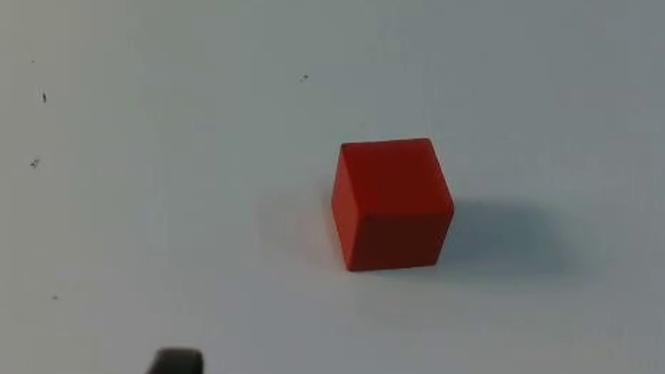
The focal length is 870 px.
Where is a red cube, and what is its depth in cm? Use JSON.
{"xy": [394, 200], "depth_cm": 43.9}
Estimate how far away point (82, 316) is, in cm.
44.9
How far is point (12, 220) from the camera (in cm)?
48.7
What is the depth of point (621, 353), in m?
0.445
